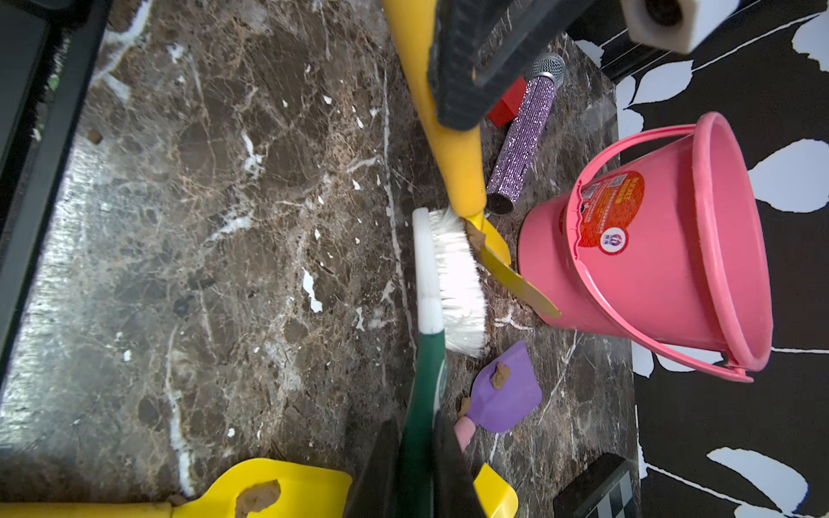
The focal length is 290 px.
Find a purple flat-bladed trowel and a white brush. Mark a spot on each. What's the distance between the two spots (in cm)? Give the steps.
Purple flat-bladed trowel: at (499, 409), depth ≈ 30.3 cm
White brush: at (462, 294), depth ≈ 12.1 cm
Gap across the image ≈ 14.6 cm
Depth gap = 30.3 - 12.1 = 18.2 cm
Total distance = √(gap across the image² + depth gap²) = √(14.6² + 18.2²) = 23.3 cm
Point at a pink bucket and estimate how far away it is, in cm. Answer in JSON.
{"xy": [654, 268], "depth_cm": 22.9}
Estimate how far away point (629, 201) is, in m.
0.25
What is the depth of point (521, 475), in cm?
32.7
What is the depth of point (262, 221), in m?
0.21
